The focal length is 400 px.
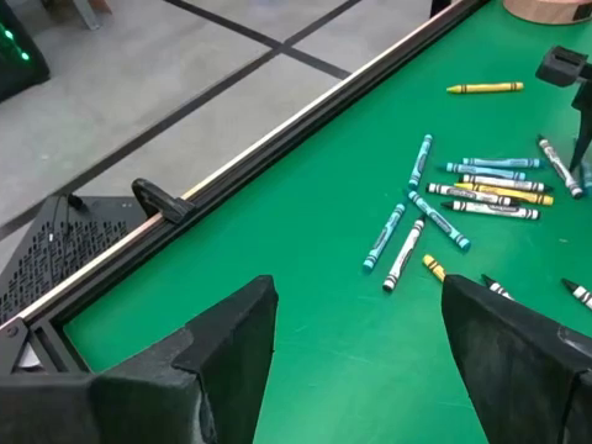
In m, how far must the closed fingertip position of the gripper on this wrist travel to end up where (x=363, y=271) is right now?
0.24

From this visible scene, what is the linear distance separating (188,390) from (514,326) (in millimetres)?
58

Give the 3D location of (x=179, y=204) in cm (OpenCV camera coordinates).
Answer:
(-10.9, -1.7, 38.4)

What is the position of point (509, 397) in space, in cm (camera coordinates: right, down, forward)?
(4.0, 3.3, 7.2)

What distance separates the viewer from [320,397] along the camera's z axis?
28.8 cm

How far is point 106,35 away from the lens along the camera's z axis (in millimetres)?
2022

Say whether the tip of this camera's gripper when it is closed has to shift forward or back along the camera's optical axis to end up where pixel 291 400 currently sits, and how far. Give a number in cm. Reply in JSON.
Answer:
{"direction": "forward", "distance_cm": 18.1}

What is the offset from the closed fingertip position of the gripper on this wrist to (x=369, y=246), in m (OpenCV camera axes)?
(0.050, 0.002, 0.253)

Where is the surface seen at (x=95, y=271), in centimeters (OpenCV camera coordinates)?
(-17.6, 4.4, 36.1)

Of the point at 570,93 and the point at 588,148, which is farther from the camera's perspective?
the point at 570,93

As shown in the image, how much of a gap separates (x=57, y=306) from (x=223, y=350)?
0.34 meters

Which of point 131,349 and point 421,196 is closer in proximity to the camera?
point 131,349

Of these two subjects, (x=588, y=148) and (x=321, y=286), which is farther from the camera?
(x=588, y=148)

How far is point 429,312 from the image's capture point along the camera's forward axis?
0.32 metres

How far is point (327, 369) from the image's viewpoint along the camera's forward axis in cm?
30.0

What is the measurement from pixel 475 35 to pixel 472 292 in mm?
571

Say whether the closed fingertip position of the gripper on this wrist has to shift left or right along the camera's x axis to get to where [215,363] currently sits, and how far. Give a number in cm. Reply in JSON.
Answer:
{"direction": "left", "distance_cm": 3.0}

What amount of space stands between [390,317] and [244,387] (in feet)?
0.85

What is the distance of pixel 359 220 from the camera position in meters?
0.38

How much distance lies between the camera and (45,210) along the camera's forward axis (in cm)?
74.0

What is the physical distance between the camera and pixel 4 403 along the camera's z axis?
0.04 m

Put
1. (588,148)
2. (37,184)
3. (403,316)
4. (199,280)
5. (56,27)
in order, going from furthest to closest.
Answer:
(56,27) → (37,184) → (588,148) → (199,280) → (403,316)

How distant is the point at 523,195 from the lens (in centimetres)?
36.9

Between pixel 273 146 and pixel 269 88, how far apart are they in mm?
1268

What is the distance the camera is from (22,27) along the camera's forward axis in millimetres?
1741

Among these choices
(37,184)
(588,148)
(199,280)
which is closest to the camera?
(199,280)

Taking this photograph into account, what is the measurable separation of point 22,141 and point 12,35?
49.1 cm
